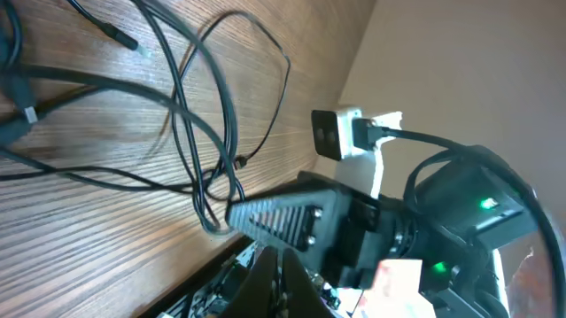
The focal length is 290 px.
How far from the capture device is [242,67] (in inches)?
13.56

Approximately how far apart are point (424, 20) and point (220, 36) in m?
0.719

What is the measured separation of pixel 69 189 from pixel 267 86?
28.4 cm

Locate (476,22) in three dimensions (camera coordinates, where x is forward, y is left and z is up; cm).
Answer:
(74.3, -50.5, 35.7)

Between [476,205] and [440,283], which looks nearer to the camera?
[476,205]

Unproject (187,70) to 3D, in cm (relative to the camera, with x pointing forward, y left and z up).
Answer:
(26.6, 8.9, 8.2)

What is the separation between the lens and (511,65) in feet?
2.400

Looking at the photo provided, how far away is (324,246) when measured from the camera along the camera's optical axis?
0.210 m

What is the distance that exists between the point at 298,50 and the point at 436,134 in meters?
0.548

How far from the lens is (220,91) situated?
0.323 meters

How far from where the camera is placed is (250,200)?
0.654 ft

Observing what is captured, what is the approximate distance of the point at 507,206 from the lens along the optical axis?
0.201 m

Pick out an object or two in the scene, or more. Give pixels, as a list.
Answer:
- cables (204, 132)

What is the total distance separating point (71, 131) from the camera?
19.1cm

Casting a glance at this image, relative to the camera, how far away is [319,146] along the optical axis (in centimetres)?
24.5

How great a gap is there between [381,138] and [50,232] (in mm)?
250

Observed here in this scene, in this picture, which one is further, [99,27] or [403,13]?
[403,13]
